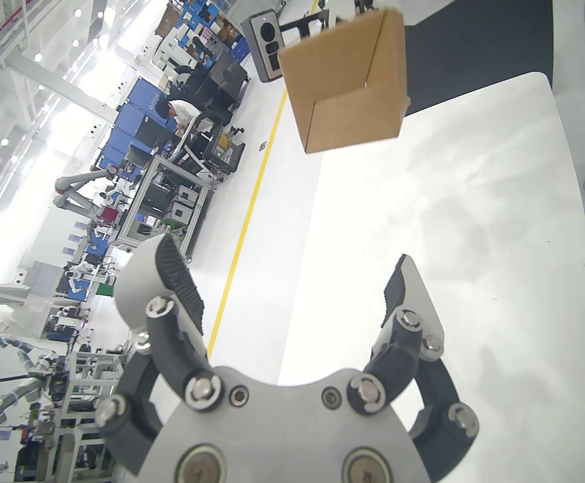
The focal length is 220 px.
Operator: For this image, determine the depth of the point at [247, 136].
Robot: 314 centimeters
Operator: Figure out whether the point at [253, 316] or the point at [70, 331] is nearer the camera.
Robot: the point at [253, 316]
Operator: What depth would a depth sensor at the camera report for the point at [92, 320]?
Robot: 697 centimeters
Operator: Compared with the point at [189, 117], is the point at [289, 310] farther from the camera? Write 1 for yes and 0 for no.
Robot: 0
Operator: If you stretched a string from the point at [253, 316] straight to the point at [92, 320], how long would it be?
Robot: 837 centimeters
